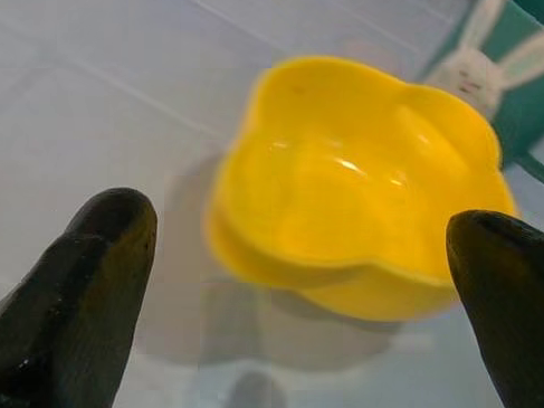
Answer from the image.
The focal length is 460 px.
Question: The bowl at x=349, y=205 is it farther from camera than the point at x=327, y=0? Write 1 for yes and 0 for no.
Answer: 0

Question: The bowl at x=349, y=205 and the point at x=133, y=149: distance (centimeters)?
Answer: 10.1

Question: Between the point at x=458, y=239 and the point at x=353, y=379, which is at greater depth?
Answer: point at x=353, y=379

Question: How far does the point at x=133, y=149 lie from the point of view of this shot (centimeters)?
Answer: 20.0

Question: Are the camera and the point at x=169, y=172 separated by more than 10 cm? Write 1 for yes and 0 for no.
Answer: 1

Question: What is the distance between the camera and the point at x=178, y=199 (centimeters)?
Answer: 19.2

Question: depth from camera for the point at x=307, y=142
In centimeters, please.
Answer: 21.2

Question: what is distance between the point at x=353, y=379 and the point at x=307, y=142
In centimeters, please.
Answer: 10.4

